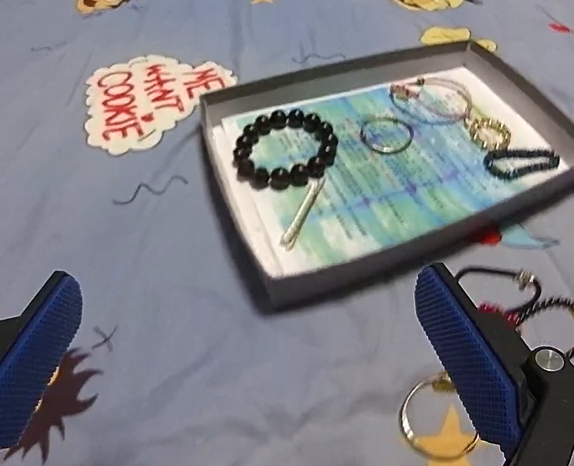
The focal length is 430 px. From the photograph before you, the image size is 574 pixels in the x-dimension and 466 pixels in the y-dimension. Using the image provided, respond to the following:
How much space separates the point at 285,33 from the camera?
46.5 centimetres

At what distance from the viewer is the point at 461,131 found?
1.157ft

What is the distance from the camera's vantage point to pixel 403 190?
12.30 inches

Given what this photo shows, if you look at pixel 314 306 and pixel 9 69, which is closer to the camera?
pixel 314 306

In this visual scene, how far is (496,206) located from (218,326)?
0.630 feet

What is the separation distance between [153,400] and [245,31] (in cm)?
41.8

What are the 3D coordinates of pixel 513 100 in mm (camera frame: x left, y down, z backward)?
(-226, -119, -365)

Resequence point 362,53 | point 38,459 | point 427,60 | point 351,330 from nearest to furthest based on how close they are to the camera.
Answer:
point 38,459 < point 351,330 < point 427,60 < point 362,53

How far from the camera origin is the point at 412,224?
0.292m

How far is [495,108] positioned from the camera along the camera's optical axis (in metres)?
0.371

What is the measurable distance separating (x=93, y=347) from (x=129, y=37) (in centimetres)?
39.2

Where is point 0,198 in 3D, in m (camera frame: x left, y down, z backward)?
(0.229, -0.019, -0.288)

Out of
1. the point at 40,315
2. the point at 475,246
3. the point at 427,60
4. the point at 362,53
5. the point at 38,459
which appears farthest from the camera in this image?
the point at 362,53

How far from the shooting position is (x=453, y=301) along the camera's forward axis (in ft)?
0.315

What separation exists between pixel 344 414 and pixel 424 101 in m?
0.289

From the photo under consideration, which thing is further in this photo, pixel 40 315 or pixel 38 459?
pixel 38 459

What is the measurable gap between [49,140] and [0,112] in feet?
0.296

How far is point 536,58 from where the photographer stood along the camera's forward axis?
0.439 m

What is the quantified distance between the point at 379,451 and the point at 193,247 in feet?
0.565

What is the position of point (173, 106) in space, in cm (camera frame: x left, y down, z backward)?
(10.3, -11.4, -36.9)

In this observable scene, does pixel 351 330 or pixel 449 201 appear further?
pixel 449 201

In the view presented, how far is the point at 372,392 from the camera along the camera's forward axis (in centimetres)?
22.0

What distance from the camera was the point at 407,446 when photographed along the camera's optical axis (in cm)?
20.0
